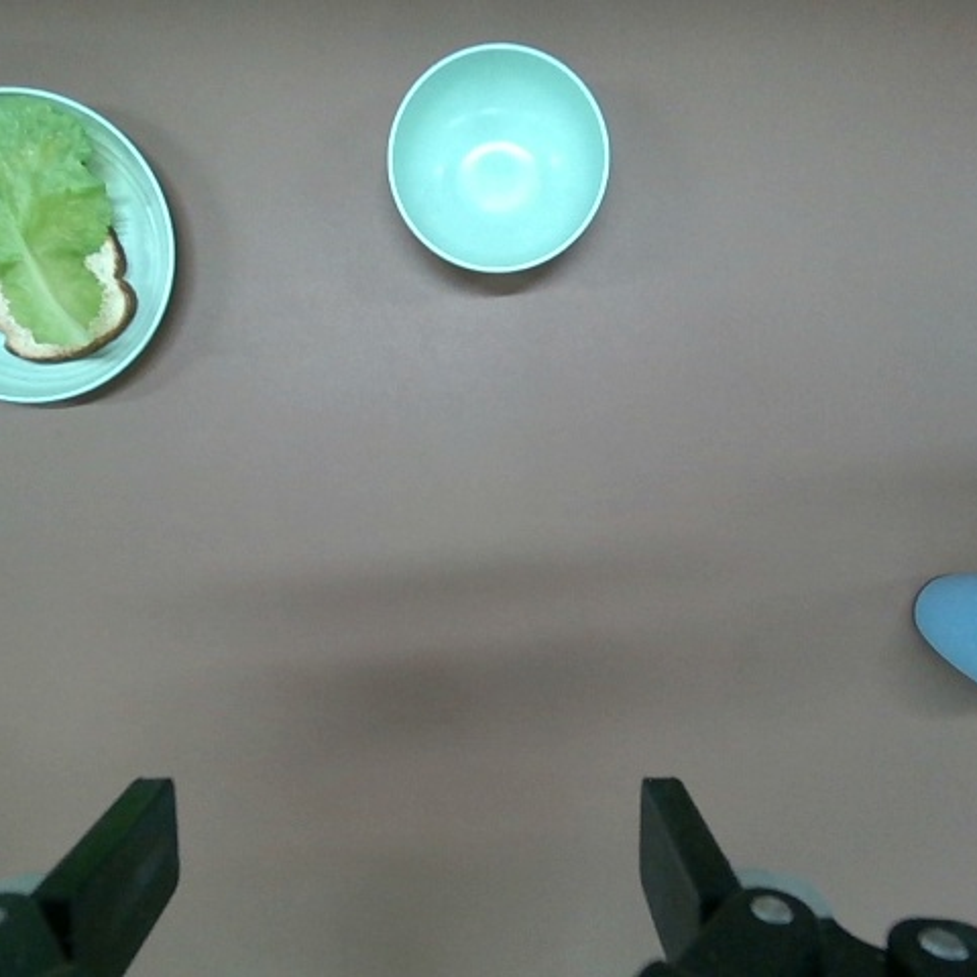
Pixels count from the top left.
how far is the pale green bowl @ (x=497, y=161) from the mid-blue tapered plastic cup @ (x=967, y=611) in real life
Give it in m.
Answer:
About 0.425 m
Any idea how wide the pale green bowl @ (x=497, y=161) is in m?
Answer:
About 0.135 m
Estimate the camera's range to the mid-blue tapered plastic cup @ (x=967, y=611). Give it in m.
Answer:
About 0.506 m
